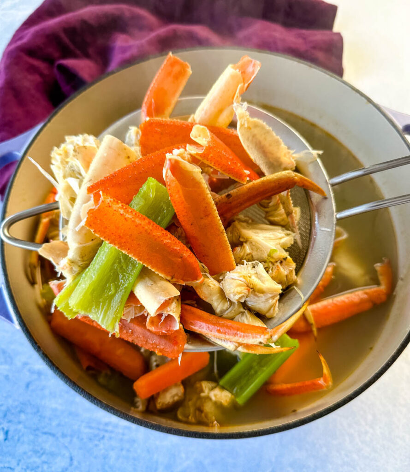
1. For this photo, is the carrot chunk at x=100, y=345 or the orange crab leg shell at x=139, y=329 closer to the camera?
The orange crab leg shell
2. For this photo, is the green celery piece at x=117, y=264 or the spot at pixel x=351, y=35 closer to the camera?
The green celery piece at x=117, y=264
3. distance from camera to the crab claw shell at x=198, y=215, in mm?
About 315 mm
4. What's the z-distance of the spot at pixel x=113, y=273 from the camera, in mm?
About 315 mm
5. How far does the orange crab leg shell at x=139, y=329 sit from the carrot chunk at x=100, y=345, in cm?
About 8.7 cm
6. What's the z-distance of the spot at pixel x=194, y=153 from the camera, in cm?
About 32.0 cm
